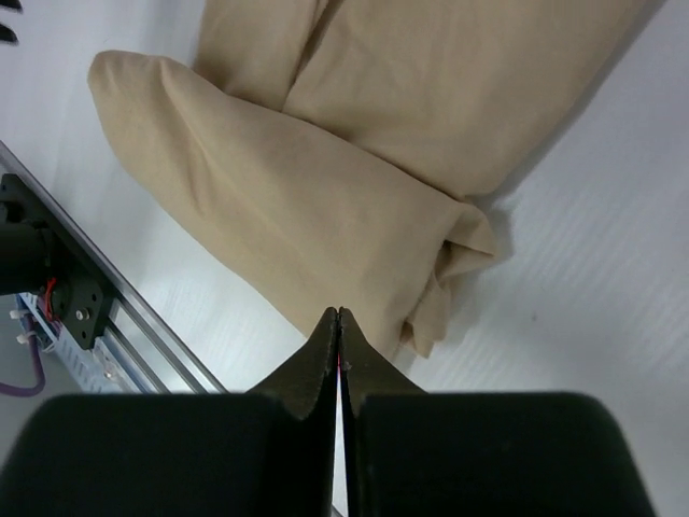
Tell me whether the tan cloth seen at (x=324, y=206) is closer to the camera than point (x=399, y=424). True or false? False
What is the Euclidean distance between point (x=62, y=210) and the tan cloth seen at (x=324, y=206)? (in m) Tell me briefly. From point (x=62, y=210) to the tan cloth seen at (x=324, y=206) it is 0.308 m.
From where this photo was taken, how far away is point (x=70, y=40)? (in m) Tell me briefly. Point (x=70, y=40) sits 0.344 m from the camera.
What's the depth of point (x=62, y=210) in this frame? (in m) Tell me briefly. Point (x=62, y=210) has a depth from the camera of 0.378 m.
